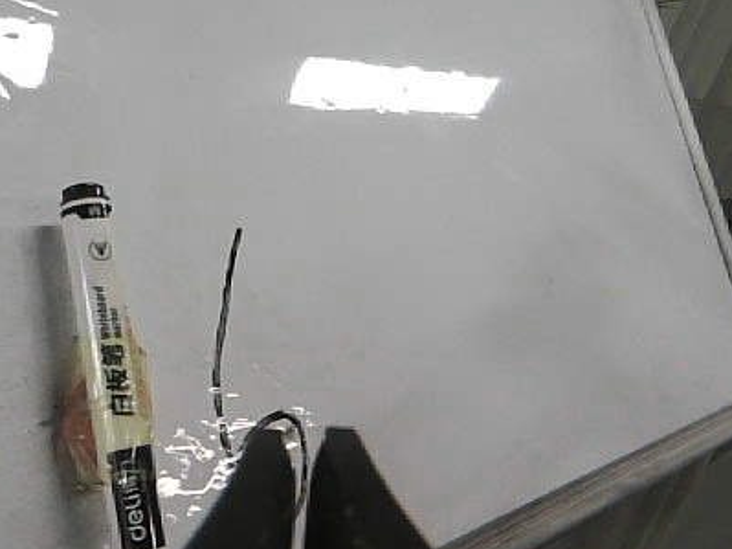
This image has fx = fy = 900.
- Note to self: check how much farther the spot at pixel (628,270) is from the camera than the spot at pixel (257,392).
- 0.212 m
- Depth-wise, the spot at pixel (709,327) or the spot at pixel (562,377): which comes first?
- the spot at pixel (562,377)
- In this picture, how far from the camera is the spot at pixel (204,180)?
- 0.319 m
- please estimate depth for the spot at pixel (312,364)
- 0.336 m
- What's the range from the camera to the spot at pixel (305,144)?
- 0.364 m
